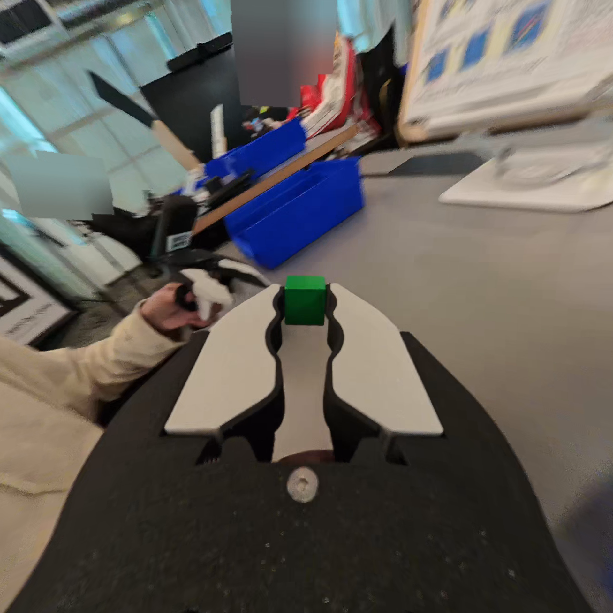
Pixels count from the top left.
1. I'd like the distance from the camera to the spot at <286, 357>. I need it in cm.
33.8
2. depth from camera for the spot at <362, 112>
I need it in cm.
132.8
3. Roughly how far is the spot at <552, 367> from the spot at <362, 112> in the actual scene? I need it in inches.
60.7
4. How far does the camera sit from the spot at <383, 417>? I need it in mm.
65
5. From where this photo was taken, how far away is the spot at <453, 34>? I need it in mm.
339
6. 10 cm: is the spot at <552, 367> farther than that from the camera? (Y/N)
Y.
